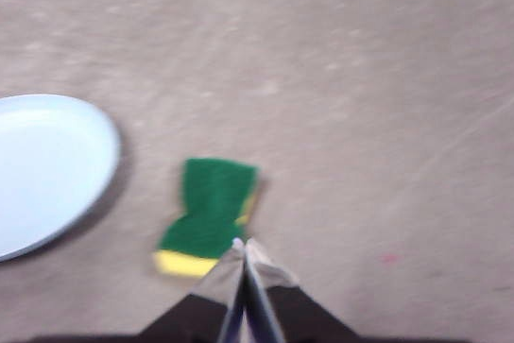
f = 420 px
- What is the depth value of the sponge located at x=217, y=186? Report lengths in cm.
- 36.0 cm.
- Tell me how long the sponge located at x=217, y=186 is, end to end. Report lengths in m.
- 0.104 m.
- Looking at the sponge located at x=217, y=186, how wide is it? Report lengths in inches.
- 2.1 in.
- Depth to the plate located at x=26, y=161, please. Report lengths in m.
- 0.420 m.
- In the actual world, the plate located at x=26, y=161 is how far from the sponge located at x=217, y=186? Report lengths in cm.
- 20.2 cm.
